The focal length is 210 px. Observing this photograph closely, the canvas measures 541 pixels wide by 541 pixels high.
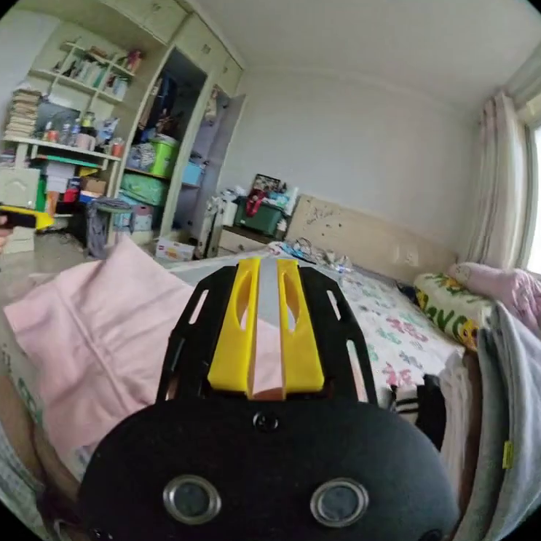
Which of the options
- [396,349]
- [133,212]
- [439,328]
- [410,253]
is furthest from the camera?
[410,253]

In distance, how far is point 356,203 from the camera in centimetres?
228.0

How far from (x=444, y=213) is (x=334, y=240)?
1.52 m

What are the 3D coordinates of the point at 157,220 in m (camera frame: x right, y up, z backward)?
(-1.491, 0.643, -2.432)

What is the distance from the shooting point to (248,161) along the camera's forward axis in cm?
254.5

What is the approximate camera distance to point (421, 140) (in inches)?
73.88

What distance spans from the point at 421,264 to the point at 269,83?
10.728ft

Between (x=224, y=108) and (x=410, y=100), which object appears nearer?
(x=410, y=100)

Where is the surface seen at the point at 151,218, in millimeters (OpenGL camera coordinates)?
(-1528, 659, -2321)

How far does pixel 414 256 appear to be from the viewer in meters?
2.15

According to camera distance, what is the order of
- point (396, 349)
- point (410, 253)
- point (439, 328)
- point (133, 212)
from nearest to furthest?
point (396, 349) → point (439, 328) → point (133, 212) → point (410, 253)

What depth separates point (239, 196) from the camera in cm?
231.4

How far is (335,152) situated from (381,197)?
80.3 centimetres

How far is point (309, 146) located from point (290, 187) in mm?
600

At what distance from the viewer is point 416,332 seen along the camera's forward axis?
84.1 cm

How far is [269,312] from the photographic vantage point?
62.1cm

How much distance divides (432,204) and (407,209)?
36.1 cm

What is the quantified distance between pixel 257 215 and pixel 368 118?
1.95 meters

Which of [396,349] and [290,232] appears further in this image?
[290,232]

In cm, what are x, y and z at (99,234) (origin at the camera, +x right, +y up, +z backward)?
(-156.7, 31.3, -148.2)

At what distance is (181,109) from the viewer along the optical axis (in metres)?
2.17

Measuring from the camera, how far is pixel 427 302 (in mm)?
1311

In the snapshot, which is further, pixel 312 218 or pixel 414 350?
pixel 312 218
